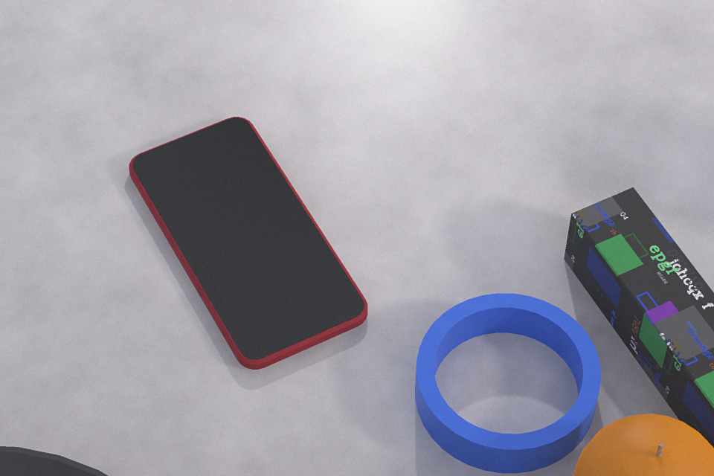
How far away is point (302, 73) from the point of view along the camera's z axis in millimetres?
1118

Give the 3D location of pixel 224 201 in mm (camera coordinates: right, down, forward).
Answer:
(-73, -20, 1052)

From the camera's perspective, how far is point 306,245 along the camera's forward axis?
1034 millimetres

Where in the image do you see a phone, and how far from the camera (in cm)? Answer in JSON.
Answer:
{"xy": [248, 242], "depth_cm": 103.5}

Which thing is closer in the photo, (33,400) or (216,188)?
(33,400)

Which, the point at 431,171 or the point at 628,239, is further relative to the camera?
the point at 431,171

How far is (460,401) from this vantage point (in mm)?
986

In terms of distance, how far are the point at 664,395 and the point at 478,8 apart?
0.288 metres

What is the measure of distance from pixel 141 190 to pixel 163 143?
35mm

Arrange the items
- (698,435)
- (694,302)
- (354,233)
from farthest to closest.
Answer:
(354,233) > (694,302) > (698,435)

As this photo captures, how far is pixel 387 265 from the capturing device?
1.037 m

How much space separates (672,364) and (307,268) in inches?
7.97

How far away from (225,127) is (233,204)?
0.182 ft

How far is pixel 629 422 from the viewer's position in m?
0.910

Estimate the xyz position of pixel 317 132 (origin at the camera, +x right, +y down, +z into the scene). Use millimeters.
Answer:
(-23, -61, 1092)

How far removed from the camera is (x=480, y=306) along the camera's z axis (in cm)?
99.2

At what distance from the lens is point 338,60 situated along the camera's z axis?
1124 millimetres

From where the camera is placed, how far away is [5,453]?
916 millimetres
